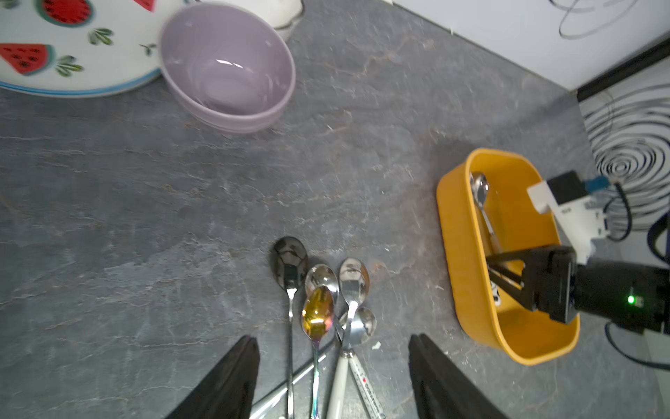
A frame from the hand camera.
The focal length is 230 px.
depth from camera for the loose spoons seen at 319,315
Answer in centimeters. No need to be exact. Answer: 23
